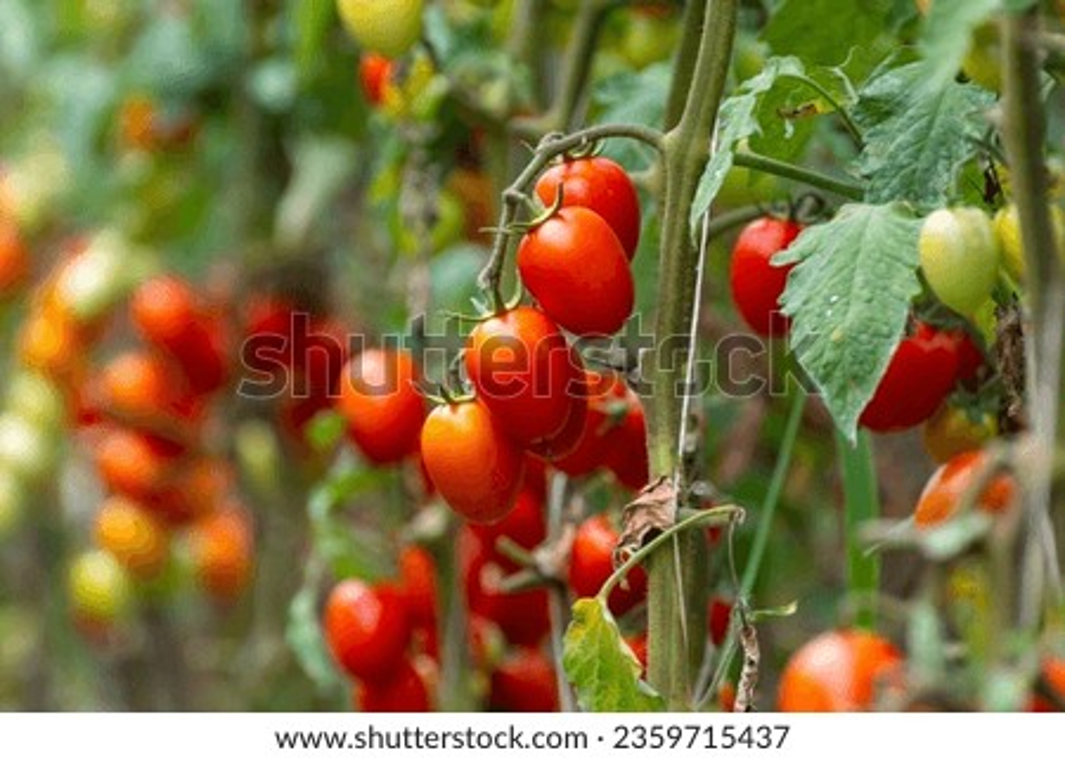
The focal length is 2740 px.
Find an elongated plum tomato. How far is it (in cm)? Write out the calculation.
Location: (524, 372)
Edge pixels: (502, 313), (545, 439)
Span in the image = sqrt((545 - 502)^2 + (439 - 313)^2) = 133 px
True span ≈ 5.6 cm
Depth = focal length * true span / span in the image = 2740 * 5.6 / 133 = 115.4 cm
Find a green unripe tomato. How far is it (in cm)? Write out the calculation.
Location: (959, 256)
Edge pixels: (952, 209), (969, 316)
Span in the image = sqrt((969 - 952)^2 + (316 - 209)^2) = 108 px
True span ≈ 4.3 cm
Depth = focal length * true span / span in the image = 2740 * 4.3 / 108 = 109.1 cm
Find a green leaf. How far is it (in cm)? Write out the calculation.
Location: (850, 301)
Edge pixels: (841, 432), (867, 207)
Span in the image = sqrt((867 - 841)^2 + (432 - 207)^2) = 226 px
True span ≈ 9.1 cm
Depth = focal length * true span / span in the image = 2740 * 9.1 / 226 = 110.3 cm
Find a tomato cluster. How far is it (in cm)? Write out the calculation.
Location: (545, 361)
Edge pixels: (488, 522), (611, 162)
Span in the image = sqrt((611 - 488)^2 + (522 - 162)^2) = 380 px
True span ≈ 16.5 cm
Depth = focal length * true span / span in the image = 2740 * 16.5 / 380 = 119.0 cm
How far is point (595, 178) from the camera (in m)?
1.192
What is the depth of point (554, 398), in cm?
117.3
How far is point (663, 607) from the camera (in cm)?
114.8
